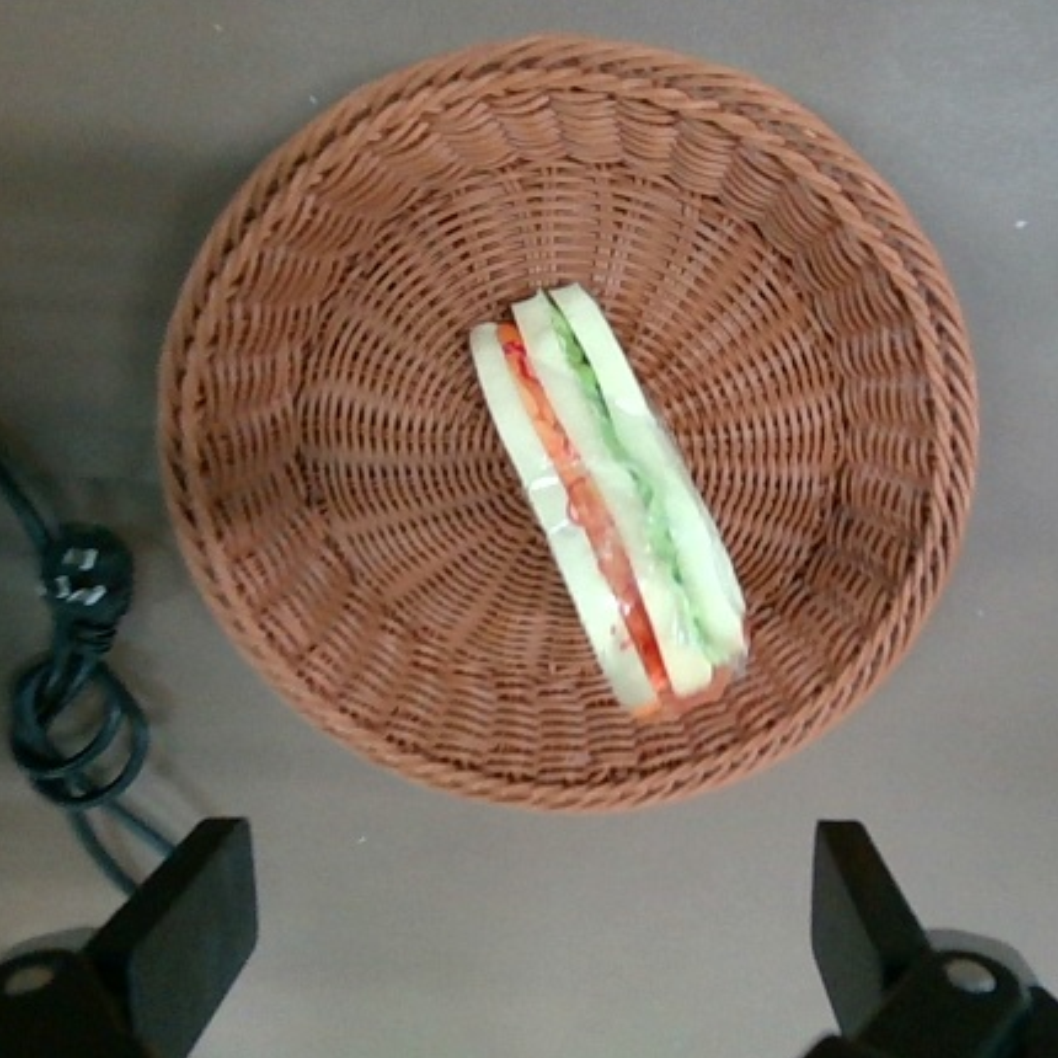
The basket at pixel [333, 490] measures 288 mm across.
Between the sandwich at pixel [606, 495] and the basket at pixel [333, 490], the distance is 139 mm.
